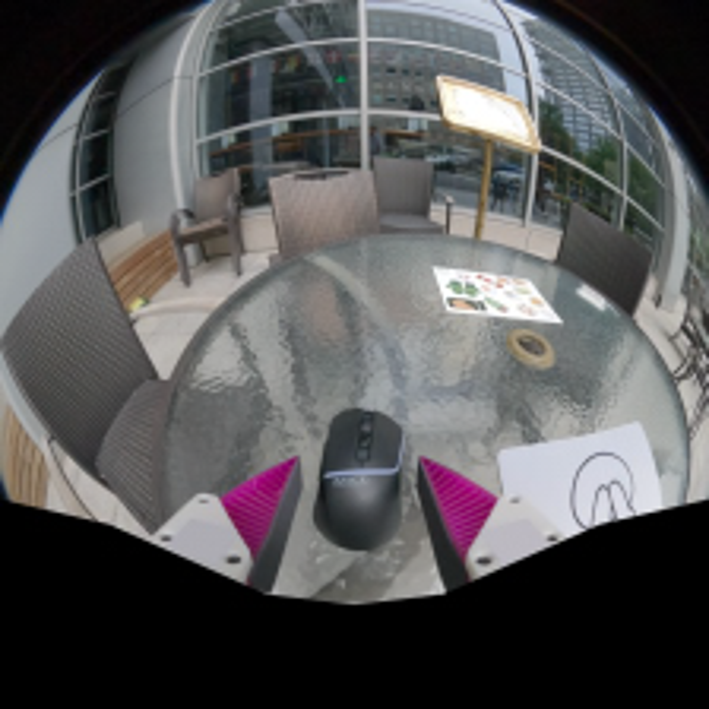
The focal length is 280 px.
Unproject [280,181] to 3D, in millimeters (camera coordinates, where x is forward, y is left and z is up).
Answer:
(973, 316, 722)

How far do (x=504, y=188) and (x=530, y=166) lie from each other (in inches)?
17.53

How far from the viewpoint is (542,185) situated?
2.051m

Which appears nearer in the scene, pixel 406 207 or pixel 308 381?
pixel 308 381

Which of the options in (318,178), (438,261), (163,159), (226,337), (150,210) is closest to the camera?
(226,337)

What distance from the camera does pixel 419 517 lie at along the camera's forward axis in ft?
0.571

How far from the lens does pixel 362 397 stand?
261 millimetres

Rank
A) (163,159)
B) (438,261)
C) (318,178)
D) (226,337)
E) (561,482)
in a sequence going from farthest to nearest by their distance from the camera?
(163,159), (318,178), (438,261), (226,337), (561,482)

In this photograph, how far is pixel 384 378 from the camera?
28.0 centimetres

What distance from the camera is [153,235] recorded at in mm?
2098

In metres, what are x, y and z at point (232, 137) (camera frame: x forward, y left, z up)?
(2.002, 1.295, 2.283)

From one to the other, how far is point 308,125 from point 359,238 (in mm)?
2429

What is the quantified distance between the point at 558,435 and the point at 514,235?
2953mm

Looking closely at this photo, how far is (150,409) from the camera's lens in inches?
25.66

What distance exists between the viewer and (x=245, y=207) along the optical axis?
2.579 meters

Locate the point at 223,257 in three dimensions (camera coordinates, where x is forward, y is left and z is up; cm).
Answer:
(267.5, 145.1, 105.2)

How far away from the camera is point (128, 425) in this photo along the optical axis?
0.598 meters

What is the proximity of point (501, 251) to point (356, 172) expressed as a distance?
83.7 cm

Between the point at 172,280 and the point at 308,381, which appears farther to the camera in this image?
the point at 172,280

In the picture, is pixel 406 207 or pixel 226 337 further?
pixel 406 207

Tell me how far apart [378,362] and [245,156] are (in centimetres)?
304.7

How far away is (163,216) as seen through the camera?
2.091 meters

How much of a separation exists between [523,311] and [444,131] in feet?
8.919
